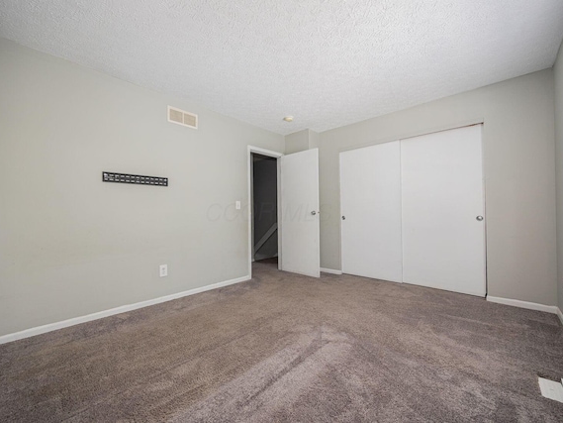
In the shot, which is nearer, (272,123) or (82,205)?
(82,205)

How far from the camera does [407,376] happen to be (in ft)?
4.95

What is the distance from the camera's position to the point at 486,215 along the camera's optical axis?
2.89 m

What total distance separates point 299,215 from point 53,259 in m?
3.07

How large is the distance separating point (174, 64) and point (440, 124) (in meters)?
3.16

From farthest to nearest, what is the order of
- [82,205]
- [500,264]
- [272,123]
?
[272,123] → [500,264] → [82,205]

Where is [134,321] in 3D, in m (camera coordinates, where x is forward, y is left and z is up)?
(2.19, 1.38, -1.02)

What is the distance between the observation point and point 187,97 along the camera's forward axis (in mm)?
2914

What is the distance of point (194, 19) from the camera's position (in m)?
1.75

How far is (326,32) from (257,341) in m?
2.47

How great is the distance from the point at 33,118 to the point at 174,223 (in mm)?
1530

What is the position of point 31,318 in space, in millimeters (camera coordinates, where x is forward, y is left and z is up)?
(1881, 2061, -877)

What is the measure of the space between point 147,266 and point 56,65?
6.72 ft

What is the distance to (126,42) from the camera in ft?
6.34

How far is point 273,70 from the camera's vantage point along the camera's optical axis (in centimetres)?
243

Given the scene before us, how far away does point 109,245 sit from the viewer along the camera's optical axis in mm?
2322

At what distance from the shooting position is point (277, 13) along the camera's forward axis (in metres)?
1.73

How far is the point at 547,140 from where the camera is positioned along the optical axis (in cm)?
255

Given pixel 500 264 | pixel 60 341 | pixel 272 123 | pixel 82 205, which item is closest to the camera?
pixel 60 341

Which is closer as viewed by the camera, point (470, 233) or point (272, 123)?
point (470, 233)

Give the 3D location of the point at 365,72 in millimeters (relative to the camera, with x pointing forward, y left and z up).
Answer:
(2513, -835, 1399)

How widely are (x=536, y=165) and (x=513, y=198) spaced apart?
0.36 m
